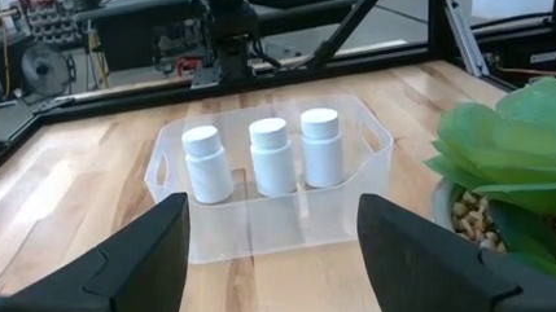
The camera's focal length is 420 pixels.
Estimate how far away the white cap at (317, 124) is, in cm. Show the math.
Physical size ≈ 3.6 cm
Endpoints: (301, 124), (338, 124)
Size in the image = 338 - 301 = 37 px
Depth = focal length · physical size / size in the image = 420 · 3.6 / 37 = 40.9 cm
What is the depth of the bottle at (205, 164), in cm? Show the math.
Physical size ≈ 3.8 cm
Endpoints: (188, 169), (225, 160)
Size in the image = √((225 - 188)² + (169 - 160)²) = 38 px
Depth = focal length · physical size / size in the image = 420 · 3.8 / 38 = 42.0 cm
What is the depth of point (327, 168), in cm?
42.3
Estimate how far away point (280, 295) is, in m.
0.321
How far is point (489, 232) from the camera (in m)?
0.161
